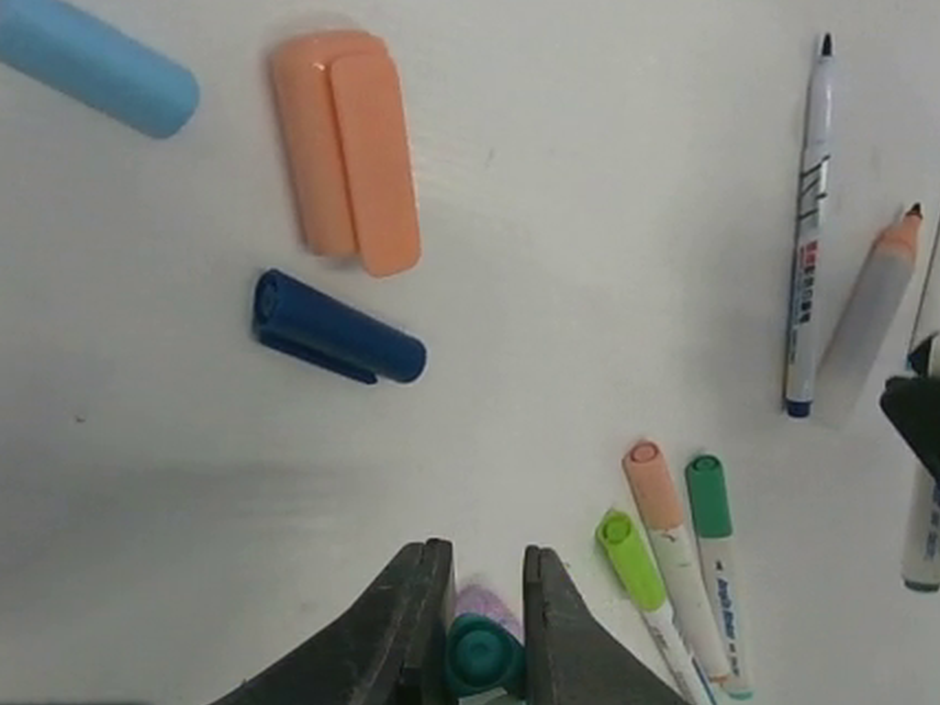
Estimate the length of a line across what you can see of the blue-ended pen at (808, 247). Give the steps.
Real size ≈ 13.2 cm
Opposite edges: (797, 416), (822, 41)
Size in pixels = √((822 − 797)² + (416 − 41)²) = 376 px
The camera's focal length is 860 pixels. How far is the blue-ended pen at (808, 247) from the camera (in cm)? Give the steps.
Distance = focal length × real size / size in pixels = 860 × 13.2 / 376 = 30.2 cm
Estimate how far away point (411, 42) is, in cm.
18.2
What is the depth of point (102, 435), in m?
0.158
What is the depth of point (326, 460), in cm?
19.4
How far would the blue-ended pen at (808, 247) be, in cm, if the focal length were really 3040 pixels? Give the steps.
Distance = focal length × real size / size in pixels = 3040 × 13.2 / 376 = 106.7 cm
